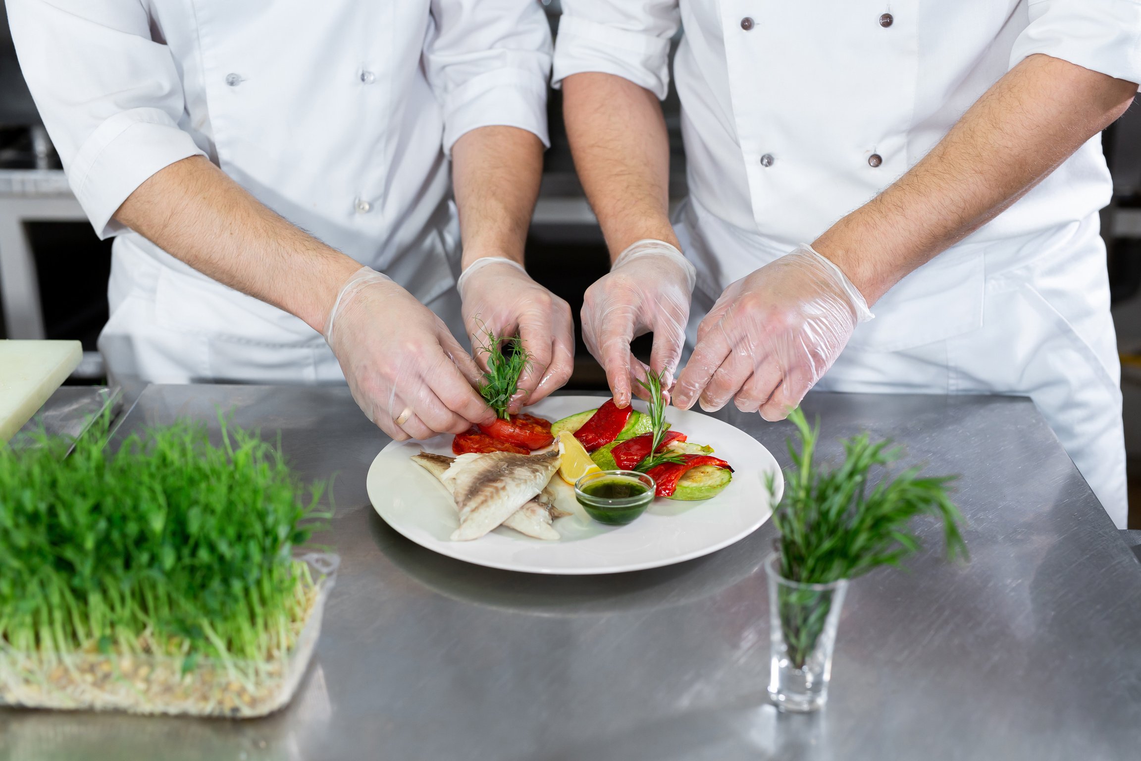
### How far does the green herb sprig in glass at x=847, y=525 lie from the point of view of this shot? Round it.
Around 0.85 m

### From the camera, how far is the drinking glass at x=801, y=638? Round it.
Around 0.86 m

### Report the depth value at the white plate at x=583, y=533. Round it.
Around 1.04 m

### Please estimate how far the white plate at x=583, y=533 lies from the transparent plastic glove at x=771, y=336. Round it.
Around 0.25 m

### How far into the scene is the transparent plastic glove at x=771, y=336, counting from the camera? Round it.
Around 1.17 m

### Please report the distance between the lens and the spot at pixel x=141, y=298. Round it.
Around 1.42 m

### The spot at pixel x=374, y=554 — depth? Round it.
Around 1.04 m

